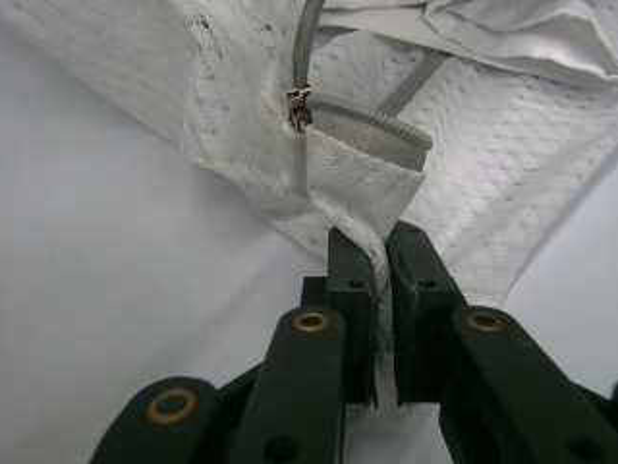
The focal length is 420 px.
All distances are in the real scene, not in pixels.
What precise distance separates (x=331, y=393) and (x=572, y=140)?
13.0 centimetres

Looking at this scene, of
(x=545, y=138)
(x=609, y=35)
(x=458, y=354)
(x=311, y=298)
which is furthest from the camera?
(x=609, y=35)

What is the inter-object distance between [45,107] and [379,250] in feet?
0.402

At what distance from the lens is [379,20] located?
0.141 m

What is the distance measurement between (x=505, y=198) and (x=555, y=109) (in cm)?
4.1

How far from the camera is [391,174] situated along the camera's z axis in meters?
0.079

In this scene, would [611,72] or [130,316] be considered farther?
[611,72]

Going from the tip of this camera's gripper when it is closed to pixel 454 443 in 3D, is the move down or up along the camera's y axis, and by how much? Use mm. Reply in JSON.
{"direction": "down", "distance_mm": 26}

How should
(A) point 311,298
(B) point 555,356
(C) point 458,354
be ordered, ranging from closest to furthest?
(C) point 458,354 < (A) point 311,298 < (B) point 555,356

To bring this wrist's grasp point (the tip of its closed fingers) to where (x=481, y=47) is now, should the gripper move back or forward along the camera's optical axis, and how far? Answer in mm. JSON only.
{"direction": "forward", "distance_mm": 27}

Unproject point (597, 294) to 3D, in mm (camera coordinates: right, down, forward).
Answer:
(80, 18, 112)

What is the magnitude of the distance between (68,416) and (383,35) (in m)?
0.134

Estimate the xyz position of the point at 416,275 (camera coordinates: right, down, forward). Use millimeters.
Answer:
(19, 8, 73)

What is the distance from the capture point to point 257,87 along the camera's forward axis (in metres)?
0.093

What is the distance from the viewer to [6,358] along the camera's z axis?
103 millimetres

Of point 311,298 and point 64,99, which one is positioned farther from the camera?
point 64,99

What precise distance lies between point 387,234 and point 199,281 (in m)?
0.053

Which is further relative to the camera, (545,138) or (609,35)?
(609,35)

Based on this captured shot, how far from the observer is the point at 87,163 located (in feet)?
0.426

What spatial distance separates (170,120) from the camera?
121 mm

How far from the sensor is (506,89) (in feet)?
0.450

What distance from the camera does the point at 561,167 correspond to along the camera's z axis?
0.129 metres

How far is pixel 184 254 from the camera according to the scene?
11.6 centimetres

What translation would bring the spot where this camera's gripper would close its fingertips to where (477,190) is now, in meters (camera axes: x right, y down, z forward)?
(0.033, -0.020, 0.006)

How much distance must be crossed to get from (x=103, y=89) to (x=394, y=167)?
95 mm

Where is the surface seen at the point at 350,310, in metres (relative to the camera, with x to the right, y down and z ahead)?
(0.007, 0.013, 0.071)

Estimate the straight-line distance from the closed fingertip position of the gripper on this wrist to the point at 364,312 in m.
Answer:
0.043
